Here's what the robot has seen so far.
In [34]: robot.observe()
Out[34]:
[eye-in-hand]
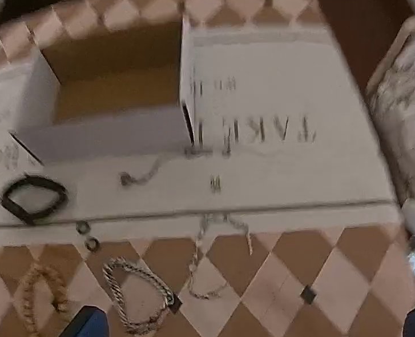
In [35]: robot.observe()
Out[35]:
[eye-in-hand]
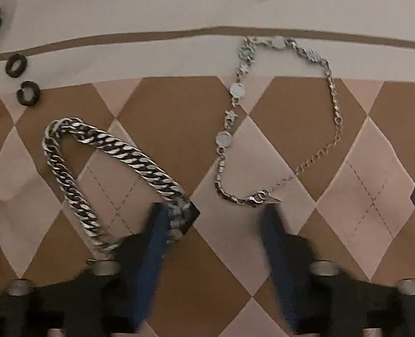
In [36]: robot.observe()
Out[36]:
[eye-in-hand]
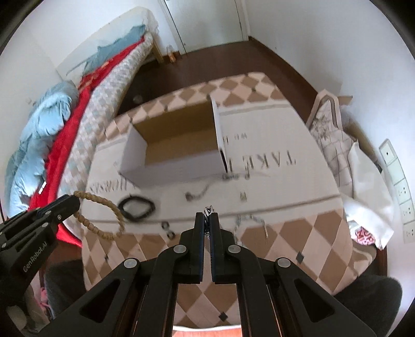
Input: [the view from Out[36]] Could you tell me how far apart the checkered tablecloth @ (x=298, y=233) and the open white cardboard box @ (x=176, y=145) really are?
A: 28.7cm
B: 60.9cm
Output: A
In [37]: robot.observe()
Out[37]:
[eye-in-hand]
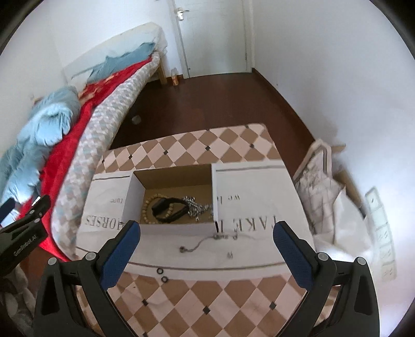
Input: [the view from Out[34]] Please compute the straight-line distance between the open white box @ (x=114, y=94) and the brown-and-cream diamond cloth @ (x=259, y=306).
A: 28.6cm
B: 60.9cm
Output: A
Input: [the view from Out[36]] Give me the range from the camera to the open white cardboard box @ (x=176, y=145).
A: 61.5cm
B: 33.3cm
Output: B
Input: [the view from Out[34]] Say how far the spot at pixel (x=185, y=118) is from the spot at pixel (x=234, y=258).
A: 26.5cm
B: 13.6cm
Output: B
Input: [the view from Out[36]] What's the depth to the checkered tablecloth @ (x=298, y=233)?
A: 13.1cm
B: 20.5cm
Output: B
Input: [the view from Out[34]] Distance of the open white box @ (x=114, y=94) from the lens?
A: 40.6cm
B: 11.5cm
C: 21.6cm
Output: A
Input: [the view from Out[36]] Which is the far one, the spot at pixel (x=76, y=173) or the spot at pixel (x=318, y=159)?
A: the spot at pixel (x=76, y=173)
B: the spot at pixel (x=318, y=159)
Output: A
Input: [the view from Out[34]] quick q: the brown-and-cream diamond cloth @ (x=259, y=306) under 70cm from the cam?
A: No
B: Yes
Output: B
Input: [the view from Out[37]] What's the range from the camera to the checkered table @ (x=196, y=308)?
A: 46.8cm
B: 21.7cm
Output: B
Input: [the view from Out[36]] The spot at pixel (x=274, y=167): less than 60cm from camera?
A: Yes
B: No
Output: A
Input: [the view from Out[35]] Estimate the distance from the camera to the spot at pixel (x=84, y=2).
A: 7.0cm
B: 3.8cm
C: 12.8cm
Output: C
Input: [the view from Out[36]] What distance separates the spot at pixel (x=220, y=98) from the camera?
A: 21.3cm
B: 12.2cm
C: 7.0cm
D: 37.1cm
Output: D
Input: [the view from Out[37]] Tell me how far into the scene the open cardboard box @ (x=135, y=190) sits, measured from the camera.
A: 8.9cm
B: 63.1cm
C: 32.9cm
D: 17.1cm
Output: C
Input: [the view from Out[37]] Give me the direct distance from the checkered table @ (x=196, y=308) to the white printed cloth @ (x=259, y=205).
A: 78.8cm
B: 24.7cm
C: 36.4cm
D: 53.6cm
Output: B
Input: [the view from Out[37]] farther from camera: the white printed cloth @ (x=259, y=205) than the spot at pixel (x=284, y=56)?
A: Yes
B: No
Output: B
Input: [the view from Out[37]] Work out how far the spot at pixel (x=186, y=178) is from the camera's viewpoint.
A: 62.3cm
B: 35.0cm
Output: B
